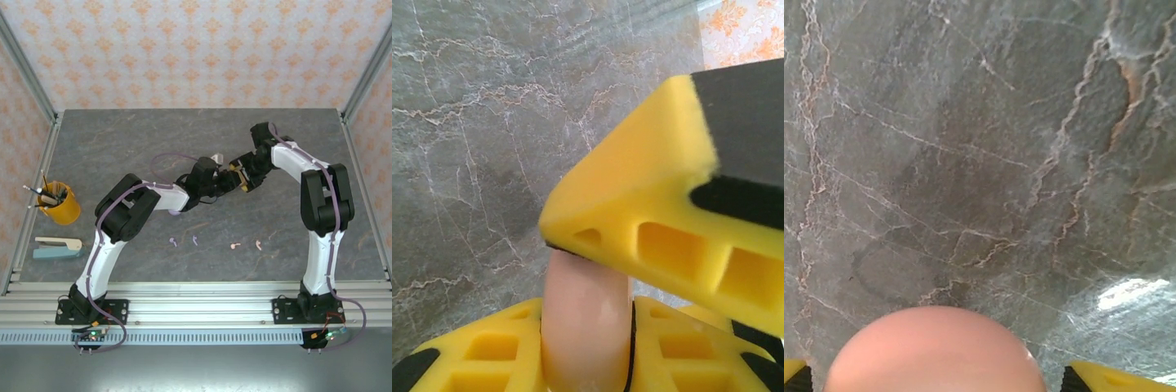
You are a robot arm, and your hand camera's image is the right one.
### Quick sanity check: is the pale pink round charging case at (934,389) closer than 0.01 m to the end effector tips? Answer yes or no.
no

